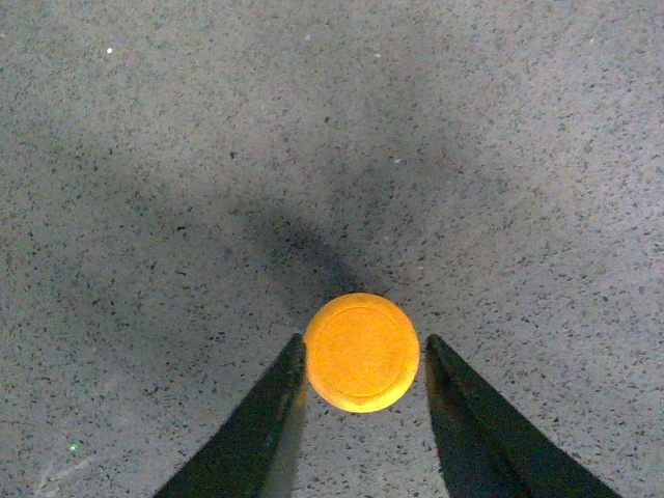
| camera depth of the point at (458,297) | 20.0 centimeters |
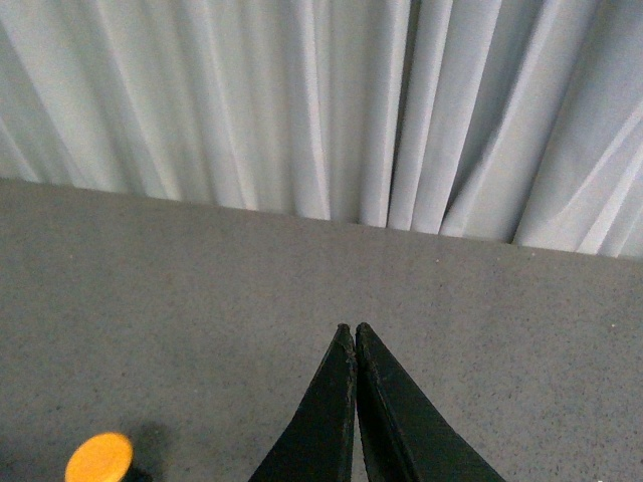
| camera depth of the point at (588,235) | 50.2 centimeters |
